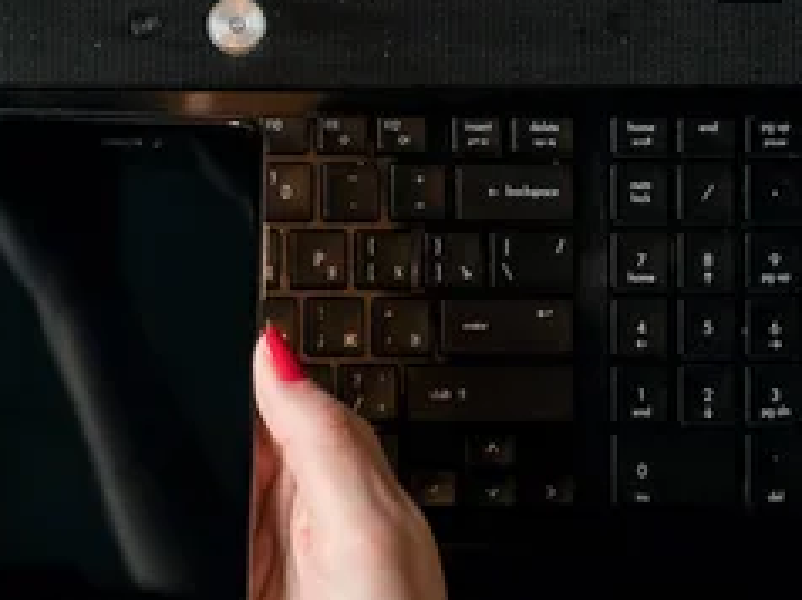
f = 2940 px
[request] Compute the real length of the enter key at pixel (507, 328).
a: 4 cm
b: 2 cm
[reply] a
[request] What's the distance to the enter key at pixel (507, 328) from the camera position?
a: 564 cm
b: 159 cm
c: 84 cm
d: 299 cm
[reply] c
[request] How far into the scene is the black smartphone at pixel (109, 396), counting from the camera?
a: 78 cm
b: 36 cm
[reply] a
